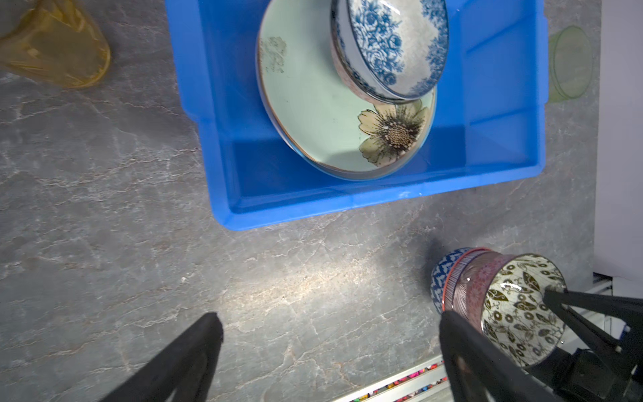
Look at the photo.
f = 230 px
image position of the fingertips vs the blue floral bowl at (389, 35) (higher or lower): lower
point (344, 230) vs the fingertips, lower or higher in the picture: higher
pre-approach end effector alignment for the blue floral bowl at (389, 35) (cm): 6.9 to the right, then 12.2 up
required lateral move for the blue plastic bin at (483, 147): right
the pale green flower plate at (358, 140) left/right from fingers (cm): 4.0 to the right
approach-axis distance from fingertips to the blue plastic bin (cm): 25.7
